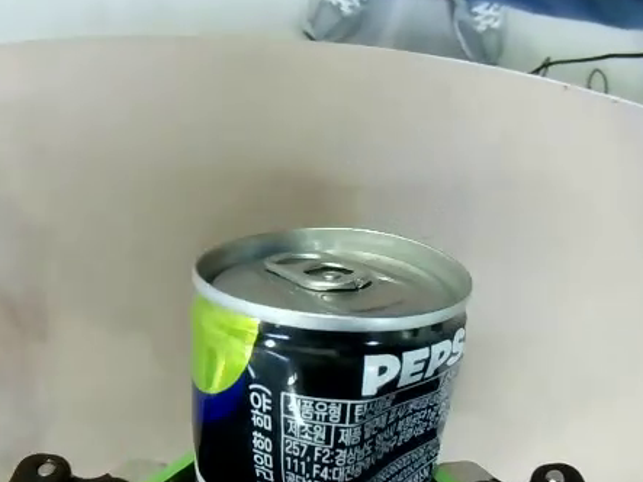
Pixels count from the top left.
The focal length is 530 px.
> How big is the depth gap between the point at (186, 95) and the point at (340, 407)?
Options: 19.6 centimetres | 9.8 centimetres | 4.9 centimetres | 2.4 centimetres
4.9 centimetres
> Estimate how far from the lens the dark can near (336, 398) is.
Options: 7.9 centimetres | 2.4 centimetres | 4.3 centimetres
7.9 centimetres
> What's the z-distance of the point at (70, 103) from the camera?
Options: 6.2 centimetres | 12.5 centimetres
12.5 centimetres
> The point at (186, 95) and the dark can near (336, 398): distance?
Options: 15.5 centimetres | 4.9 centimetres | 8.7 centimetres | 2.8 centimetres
8.7 centimetres
